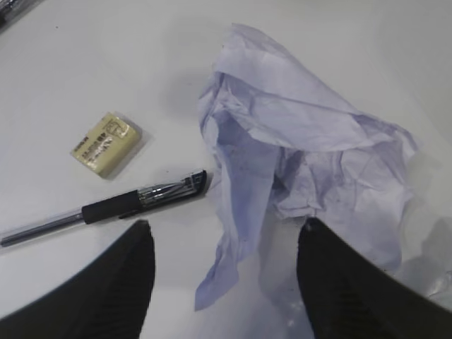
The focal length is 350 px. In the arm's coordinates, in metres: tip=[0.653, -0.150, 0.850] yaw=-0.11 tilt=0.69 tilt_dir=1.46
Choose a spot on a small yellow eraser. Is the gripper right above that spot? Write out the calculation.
Small yellow eraser: at (106, 145)
Spot straight below the gripper: (221, 236)
Offset right in the image ≈ -0.063 m
Offset up in the image ≈ 0.049 m
Image right, in the arm's axes = (cos(yaw), sin(yaw)) = (cos(-0.11), sin(-0.11)) = (0.994, -0.110)
Image up, in the arm's axes = (-sin(yaw), cos(yaw)) = (0.110, 0.994)
Move = offset right × image right + offset up × image up = -0.063 × (0.994, -0.110) + 0.049 × (0.110, 0.994) = (-0.057, 0.056) m
Target = tip + move = (0.653, -0.150) + (-0.057, 0.056) = (0.596, -0.094) m
Length of the move = √((-0.057)² + 0.056²) = 0.080 m
Lined up (within 0.02 m)? 0.080 ≥ 0.02, so no
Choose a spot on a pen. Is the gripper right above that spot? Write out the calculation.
Pen: at (126, 205)
Spot straight below the gripper: (221, 236)
Offset right in the image ≈ -0.050 m
Offset up in the image ≈ 0.017 m
Image right, in the arm's axes = (cos(yaw), sin(yaw)) = (cos(-0.11), sin(-0.11)) = (0.994, -0.110)
Image up, in the arm's axes = (-sin(yaw), cos(yaw)) = (0.110, 0.994)
Move = offset right × image right + offset up × image up = -0.050 × (0.994, -0.110) + 0.017 × (0.110, 0.994) = (-0.048, 0.022) m
Target = tip + move = (0.653, -0.150) + (-0.048, 0.022) = (0.605, -0.128) m
Length of the move = √((-0.048)² + 0.022²) = 0.053 m
Lined up (within 0.02 m)? 0.053 ≥ 0.02, so no
